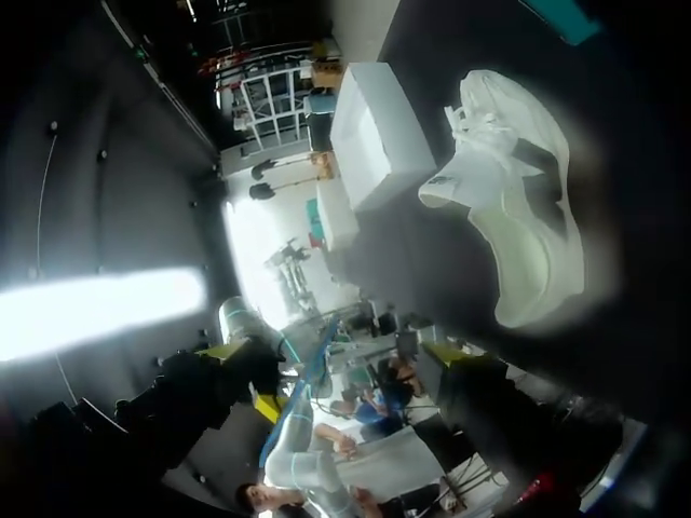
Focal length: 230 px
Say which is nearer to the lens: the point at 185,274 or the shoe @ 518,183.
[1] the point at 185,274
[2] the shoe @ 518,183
[2] the shoe @ 518,183
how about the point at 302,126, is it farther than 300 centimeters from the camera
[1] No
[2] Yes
[2] Yes
